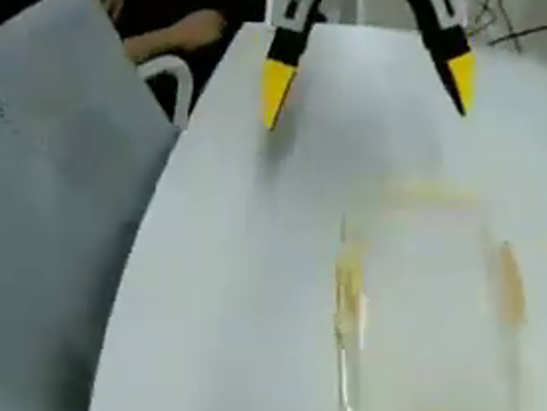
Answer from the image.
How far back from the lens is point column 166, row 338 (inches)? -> The camera is 9.4 inches from point column 166, row 338.
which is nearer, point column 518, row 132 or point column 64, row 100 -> That would be point column 64, row 100.
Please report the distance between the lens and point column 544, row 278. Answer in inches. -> It's roughly 9.6 inches from the lens.
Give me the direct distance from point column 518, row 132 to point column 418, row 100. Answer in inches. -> It comes to 4.1 inches.
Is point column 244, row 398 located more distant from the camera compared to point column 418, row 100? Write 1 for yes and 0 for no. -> 0
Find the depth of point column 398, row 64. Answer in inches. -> 17.8 inches from the camera.
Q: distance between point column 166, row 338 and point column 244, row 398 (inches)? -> 2.4 inches
